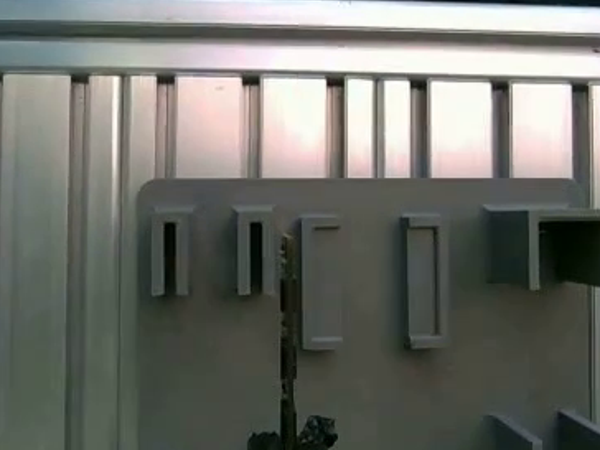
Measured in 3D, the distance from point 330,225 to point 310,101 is six centimetres.
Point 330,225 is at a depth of twenty-nine centimetres.
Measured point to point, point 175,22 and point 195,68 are two centimetres apart.
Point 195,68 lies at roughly thirty centimetres from the camera.
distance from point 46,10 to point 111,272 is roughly twelve centimetres
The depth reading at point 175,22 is twenty-nine centimetres.
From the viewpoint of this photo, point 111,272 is twenty-nine centimetres away.
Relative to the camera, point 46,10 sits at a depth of twenty-nine centimetres.
